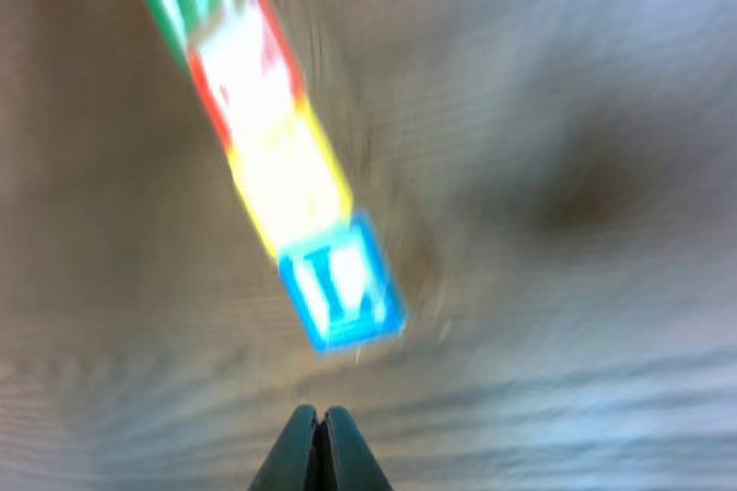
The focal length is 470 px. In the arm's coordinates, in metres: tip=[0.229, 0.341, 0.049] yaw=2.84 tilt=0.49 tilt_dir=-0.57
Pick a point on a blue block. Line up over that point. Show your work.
Blue block: pixel (337, 276)
Where the gripper would land: (410, 317)
Offset right in the picture ≈ -0.012 m
Offset up in the picture ≈ 0.021 m
Picture right, in the arm's axes = (cos(yaw), sin(yaw)) = (cos(2.84), sin(2.84)) = (-0.955, 0.297)
Picture up, in the arm's axes = (-sin(yaw), cos(yaw)) = (-0.297, -0.955)
Move = offset right × picture right + offset up × picture up = -0.012 × (-0.955, 0.297) + 0.021 × (-0.297, -0.955) = (0.005, -0.024) m
Target = tip + move = (0.229, 0.341) + (0.005, -0.024) = (0.234, 0.317) m
Length of the move = √(0.005² + (-0.024)²) = 0.025 m
Lined up before moving (within 0.02 m)? 0.025 ≥ 0.02, so no
